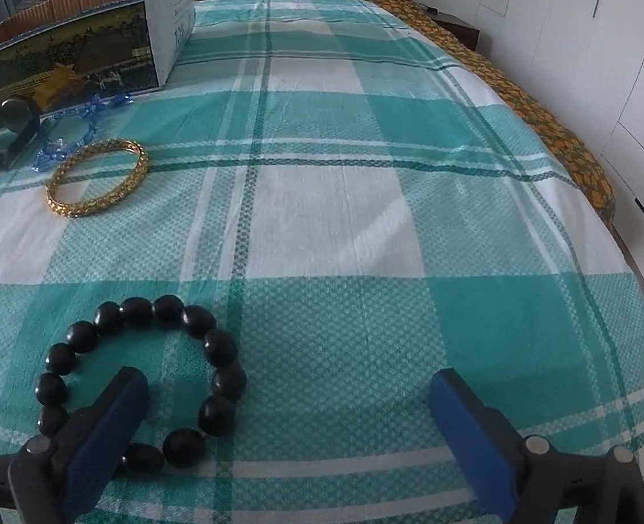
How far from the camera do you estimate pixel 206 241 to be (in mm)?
147

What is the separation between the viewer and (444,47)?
4.161 feet

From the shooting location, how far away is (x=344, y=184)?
17.8 cm

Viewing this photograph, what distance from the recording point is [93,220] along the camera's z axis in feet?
0.49

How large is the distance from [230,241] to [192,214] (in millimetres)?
27

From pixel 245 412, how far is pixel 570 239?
7.55 inches

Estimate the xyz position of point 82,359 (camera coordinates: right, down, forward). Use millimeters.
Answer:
(-88, 37, 105)

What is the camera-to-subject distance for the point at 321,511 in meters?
0.09

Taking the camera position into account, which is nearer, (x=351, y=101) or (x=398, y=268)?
(x=398, y=268)

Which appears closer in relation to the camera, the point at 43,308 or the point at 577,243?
the point at 43,308

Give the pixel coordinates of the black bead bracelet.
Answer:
(184, 449)

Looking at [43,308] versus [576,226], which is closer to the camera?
[43,308]

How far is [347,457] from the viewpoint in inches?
3.86

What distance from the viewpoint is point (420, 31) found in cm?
140.6

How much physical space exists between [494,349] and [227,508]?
0.11m

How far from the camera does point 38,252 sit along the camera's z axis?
0.13 m

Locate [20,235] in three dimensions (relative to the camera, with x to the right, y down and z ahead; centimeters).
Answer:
(-16.2, -1.5, 13.9)

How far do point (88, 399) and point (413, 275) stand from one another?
13.6 cm
